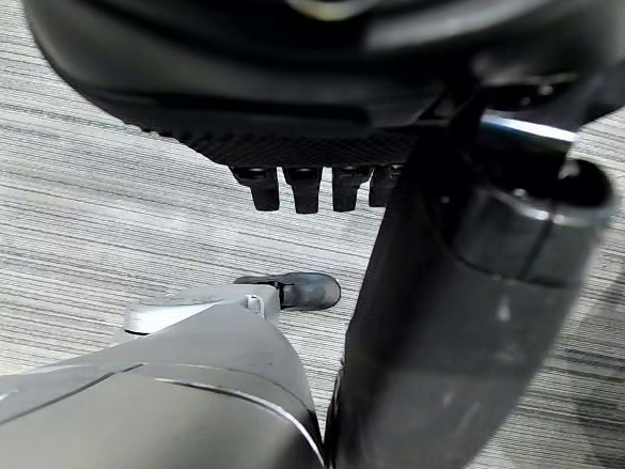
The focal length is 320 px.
(1) what is distance of point (105, 308) to the camera
Solution: about 56.9 centimeters
(2) Which has more distance from the camera: point (15, 12) or point (29, 431)?
Solution: point (15, 12)
(3) So how far is point (452, 250) from point (29, 431)?
Solution: about 9.0 centimeters
(4) Of point (191, 422) and point (452, 250), which one is farther from the camera?
Solution: point (191, 422)
(5) If I drew a straight line from point (328, 139) to point (105, 308), how long would it be?
Solution: about 63.3 centimeters
(6) In this picture, how far from the camera is point (328, 139)?
Solution: about 7.3 centimeters
(7) At what distance from the camera does point (430, 430) appear?
Solution: about 6.0 centimeters
